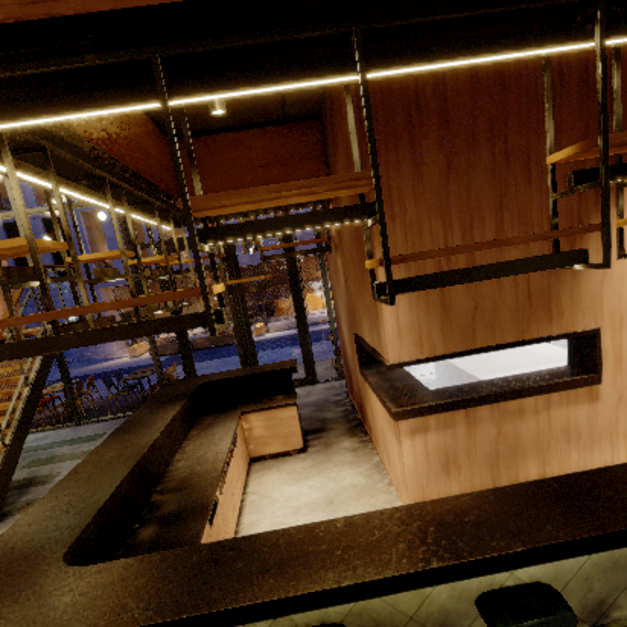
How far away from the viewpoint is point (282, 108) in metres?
6.61

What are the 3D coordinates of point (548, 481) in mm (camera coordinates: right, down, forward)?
(1368, 979, 2663)

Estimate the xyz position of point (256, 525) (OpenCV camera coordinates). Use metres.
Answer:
(-0.62, 2.32, 5.07)

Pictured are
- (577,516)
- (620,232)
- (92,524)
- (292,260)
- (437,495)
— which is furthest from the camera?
(292,260)

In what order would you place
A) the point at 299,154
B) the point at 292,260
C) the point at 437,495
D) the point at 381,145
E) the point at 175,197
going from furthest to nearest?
the point at 292,260
the point at 299,154
the point at 175,197
the point at 437,495
the point at 381,145

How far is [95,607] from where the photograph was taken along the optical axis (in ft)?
7.27

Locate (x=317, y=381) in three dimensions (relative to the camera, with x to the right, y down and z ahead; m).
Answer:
(0.11, 1.61, 11.14)

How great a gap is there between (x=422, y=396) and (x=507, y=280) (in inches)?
53.0

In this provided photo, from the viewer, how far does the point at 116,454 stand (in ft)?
14.9

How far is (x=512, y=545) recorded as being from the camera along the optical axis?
6.99 ft

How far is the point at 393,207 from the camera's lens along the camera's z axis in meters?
4.33

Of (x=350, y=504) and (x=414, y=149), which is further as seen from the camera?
(x=350, y=504)

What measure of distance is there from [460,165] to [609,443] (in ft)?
10.1

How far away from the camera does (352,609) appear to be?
8.52 ft

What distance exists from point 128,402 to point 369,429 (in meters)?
7.82

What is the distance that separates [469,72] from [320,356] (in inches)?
511

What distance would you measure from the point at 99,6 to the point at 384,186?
2.59 metres

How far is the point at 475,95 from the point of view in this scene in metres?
4.29

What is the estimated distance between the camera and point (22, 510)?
6606 millimetres

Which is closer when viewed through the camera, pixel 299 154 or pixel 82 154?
pixel 82 154

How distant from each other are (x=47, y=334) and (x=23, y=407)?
5.67 feet

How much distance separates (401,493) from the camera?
16.4ft

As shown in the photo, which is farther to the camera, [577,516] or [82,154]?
[82,154]
